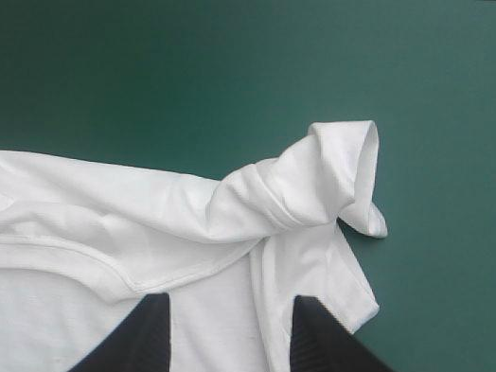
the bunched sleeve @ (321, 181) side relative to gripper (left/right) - Right
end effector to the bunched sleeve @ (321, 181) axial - 15.6 cm
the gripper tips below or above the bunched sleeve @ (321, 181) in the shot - Below
